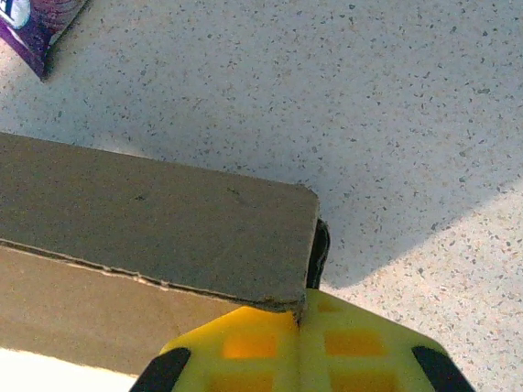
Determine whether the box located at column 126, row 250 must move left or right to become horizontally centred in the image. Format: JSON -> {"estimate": "right"}
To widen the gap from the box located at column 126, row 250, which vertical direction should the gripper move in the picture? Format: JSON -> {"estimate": "down"}
